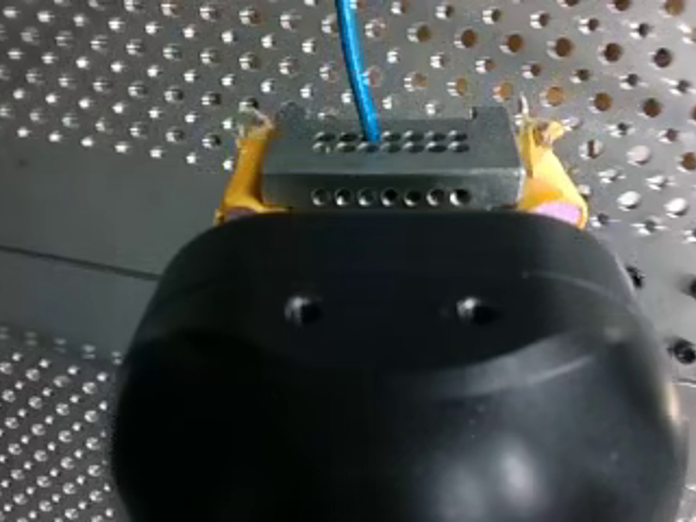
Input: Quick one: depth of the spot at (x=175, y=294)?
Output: About 3.4in
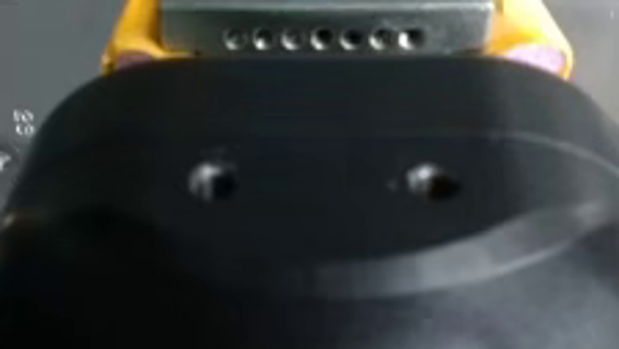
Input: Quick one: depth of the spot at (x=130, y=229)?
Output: About 2.9in
